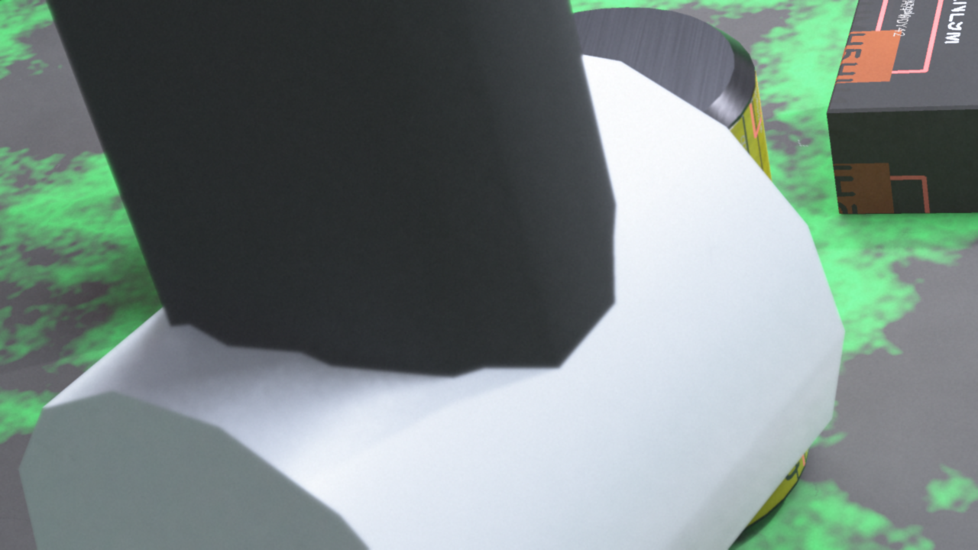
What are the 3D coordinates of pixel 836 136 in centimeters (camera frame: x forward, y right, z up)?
(56.6, 9.5, 3.8)

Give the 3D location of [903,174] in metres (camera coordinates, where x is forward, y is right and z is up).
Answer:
(0.567, 0.114, 0.028)

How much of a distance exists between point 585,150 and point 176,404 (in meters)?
0.061

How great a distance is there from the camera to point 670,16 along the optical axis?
0.463 meters

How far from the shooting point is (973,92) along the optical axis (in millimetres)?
555

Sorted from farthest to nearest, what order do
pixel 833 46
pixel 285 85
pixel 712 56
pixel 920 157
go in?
1. pixel 833 46
2. pixel 920 157
3. pixel 712 56
4. pixel 285 85

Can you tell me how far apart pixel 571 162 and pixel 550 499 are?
42 mm

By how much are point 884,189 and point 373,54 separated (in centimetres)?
36.0

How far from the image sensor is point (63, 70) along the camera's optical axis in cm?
76.0

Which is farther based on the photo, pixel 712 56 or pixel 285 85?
pixel 712 56

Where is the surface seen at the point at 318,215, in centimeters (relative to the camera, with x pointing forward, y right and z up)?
(24.4, -2.0, 0.7)

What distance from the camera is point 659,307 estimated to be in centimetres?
27.8

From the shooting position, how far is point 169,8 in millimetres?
231

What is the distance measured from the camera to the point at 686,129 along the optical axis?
0.294 meters

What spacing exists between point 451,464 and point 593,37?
0.226m

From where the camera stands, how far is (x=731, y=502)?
291mm

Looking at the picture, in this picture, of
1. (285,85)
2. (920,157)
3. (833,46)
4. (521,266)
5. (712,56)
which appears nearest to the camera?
(285,85)

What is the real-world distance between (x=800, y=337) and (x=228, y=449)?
91 millimetres

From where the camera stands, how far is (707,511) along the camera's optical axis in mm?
283

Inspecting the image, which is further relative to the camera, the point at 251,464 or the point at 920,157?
the point at 920,157

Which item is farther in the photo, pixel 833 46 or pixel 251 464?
pixel 833 46

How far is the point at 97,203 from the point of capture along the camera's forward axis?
67.3 cm
